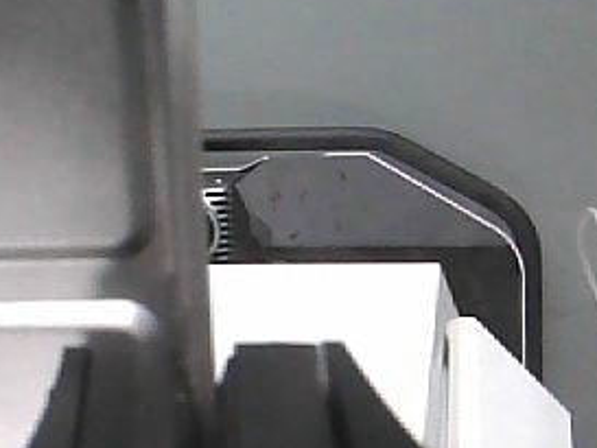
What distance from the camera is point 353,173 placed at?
38.68 inches

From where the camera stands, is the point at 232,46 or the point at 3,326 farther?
the point at 232,46

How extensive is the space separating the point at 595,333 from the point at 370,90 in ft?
1.15

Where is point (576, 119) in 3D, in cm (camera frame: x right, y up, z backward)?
(28.3, 11.0, -114.4)

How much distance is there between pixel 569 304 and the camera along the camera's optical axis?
1180mm

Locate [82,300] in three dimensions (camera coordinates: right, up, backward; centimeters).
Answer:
(-3.1, -1.1, -15.7)

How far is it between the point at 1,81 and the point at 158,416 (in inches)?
2.19

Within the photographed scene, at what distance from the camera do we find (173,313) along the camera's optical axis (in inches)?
5.49

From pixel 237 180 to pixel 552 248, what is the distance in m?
0.38

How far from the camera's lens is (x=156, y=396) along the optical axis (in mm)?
112

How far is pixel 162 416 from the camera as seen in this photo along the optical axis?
0.11m

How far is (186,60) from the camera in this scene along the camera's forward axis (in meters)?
0.13

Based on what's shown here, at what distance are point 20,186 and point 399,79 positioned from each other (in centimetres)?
100.4

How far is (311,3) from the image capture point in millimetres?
973

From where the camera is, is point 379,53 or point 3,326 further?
point 379,53

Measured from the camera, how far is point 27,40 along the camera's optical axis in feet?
0.45

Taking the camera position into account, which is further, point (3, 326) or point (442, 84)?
point (442, 84)

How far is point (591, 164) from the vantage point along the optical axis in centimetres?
115.4

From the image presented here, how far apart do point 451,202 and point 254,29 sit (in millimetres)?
261

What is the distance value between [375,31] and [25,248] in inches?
33.32

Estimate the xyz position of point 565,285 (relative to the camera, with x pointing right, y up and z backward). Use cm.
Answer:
(27.5, -6.1, -117.7)
